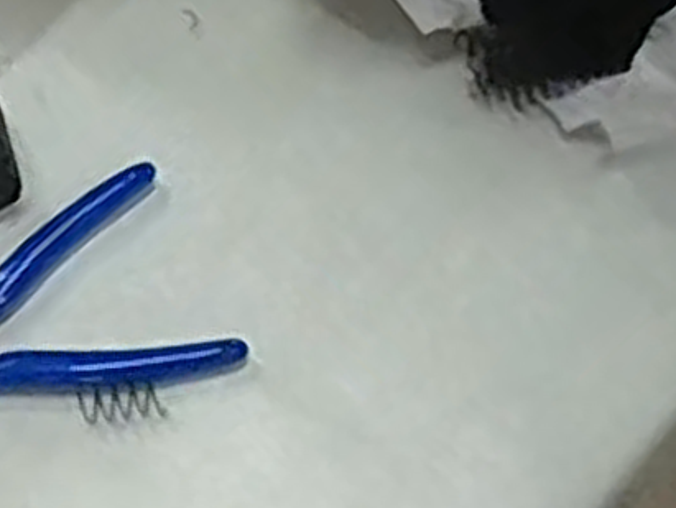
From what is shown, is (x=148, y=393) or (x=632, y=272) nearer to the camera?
(x=148, y=393)

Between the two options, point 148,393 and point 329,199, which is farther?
point 329,199

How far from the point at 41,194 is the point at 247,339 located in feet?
0.321

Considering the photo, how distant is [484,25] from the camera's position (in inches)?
19.91

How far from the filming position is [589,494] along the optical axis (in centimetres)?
43.3

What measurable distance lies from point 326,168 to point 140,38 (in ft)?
0.320

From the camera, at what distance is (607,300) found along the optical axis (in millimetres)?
472

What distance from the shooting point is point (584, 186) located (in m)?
0.490

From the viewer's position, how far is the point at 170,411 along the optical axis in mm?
432

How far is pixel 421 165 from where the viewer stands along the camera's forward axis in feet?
1.609

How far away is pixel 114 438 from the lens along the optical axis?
425mm

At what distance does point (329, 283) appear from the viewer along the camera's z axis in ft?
1.528

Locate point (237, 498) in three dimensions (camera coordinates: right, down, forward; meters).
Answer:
(-0.034, 0.083, 0.423)

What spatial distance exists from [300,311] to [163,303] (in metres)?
0.050

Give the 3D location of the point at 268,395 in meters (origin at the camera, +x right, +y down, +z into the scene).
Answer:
(-0.024, 0.050, 0.439)

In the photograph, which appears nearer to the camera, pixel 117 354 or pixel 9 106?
pixel 117 354

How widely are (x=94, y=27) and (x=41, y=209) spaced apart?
0.091 metres

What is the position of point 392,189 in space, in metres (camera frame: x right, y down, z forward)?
(0.021, -0.025, 0.486)

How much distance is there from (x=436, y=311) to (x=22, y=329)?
0.150 m

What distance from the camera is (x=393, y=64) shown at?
50.8 centimetres

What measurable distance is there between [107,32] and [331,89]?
3.80 inches
